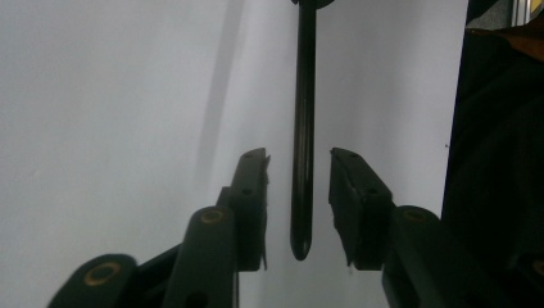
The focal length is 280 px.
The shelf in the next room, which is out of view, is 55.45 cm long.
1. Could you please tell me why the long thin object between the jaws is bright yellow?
It's actually black, not yellow.
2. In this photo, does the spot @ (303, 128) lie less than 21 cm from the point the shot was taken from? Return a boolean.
True
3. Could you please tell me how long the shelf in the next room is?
The shelf in the next room is 55.45 cm long.
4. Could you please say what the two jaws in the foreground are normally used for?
They are normally used for gripping and holding objects.
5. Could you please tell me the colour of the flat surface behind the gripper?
White or pale grey.
